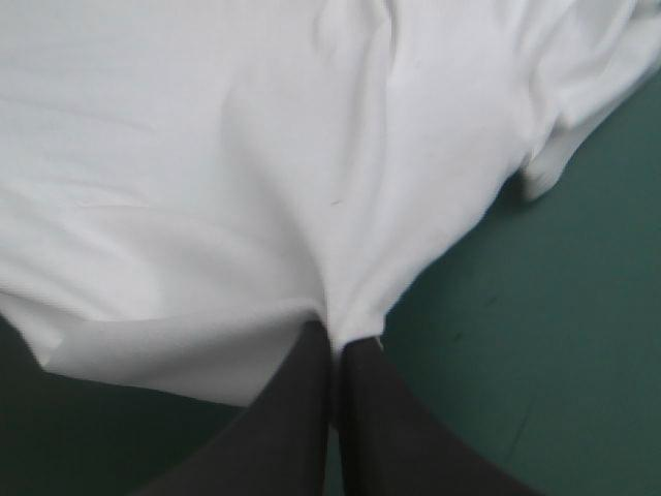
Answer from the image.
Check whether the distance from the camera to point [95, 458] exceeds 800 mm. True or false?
False.
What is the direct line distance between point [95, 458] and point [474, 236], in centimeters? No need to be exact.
~30 cm
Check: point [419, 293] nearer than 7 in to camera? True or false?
False.
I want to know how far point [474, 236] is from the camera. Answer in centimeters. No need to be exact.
I'd say 35 cm.
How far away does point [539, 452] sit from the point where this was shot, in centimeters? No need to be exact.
Estimated at 32 cm.
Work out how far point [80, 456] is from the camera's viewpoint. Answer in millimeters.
Somewhere near 346 mm.
